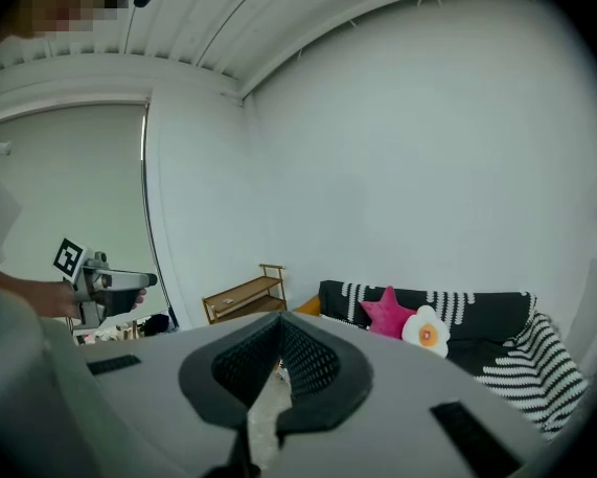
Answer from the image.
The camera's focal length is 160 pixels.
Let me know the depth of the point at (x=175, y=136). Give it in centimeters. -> 100.6 centimeters
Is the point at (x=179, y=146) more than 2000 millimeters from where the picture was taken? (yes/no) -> No
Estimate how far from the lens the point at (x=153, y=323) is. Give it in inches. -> 35.1 inches
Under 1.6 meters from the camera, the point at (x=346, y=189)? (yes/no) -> Yes
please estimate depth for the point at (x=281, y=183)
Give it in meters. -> 1.482 meters
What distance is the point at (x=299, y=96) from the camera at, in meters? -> 1.192 meters
